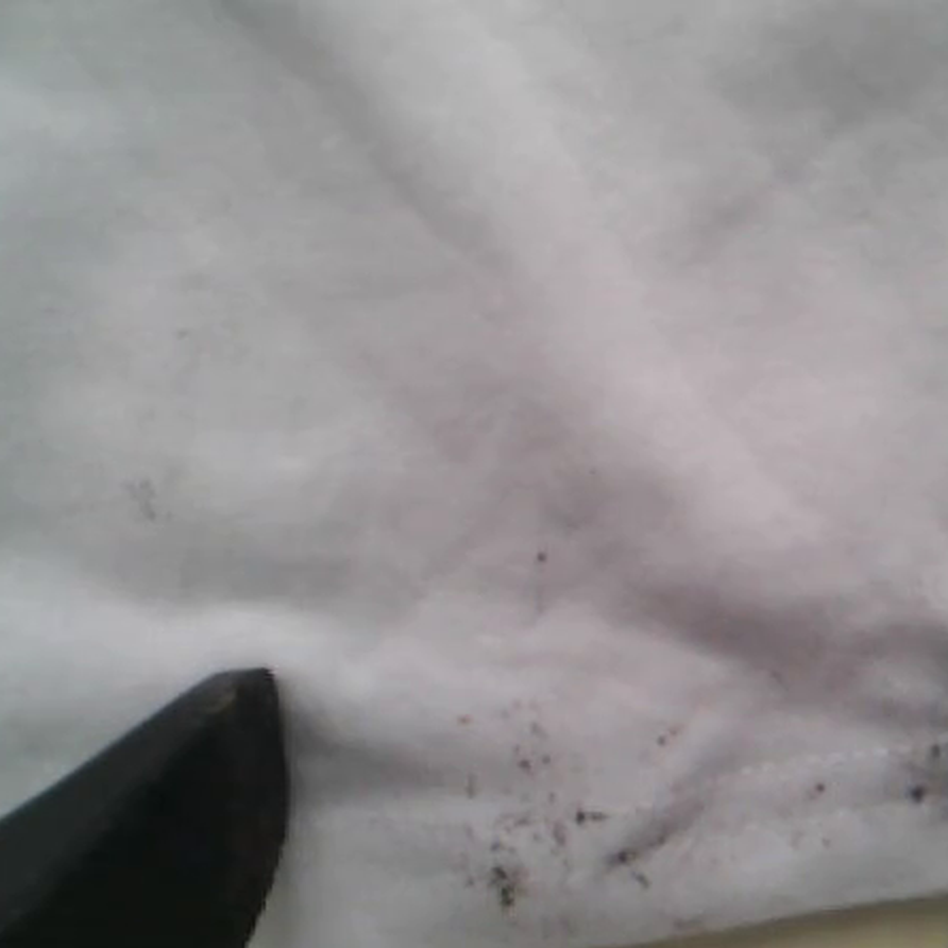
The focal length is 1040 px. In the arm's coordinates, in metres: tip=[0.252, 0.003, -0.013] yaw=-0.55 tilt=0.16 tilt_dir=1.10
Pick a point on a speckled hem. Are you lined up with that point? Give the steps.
Speckled hem: pixel (619, 796)
Going straight down, the gripper lands at: (629, 737)
Error right in the image ≈ -0.001 m
Error up in the image ≈ -0.008 m
Image right, in the arm's axes = (cos(yaw), sin(yaw)) = (cos(-0.55), sin(-0.55)) = (0.853, -0.523)
Image up, in the arm's axes = (-sin(yaw), cos(yaw)) = (0.523, 0.853)
Move = error right * image right + error up * image up = -0.001 * (0.853, -0.523) + (-0.008) * (0.523, 0.853) = (-0.005, -0.006) m
Target = tip + move = (0.252, 0.003) + (-0.005, -0.006) = (0.247, -0.003) m
Length of the move = sqrt((-0.005)^2 + (-0.006)^2) = 0.008 m
Lined up (within 0.02 m)? 0.008 < 0.02, so yes
